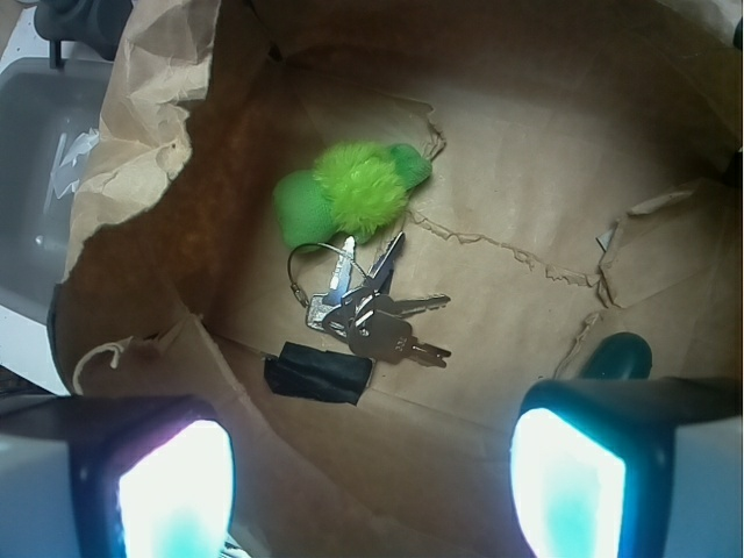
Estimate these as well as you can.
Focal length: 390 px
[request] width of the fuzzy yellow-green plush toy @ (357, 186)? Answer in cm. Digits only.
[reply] 4.5
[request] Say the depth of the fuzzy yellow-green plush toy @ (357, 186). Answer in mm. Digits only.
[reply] 169
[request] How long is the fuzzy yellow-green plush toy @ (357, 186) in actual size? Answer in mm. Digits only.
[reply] 66
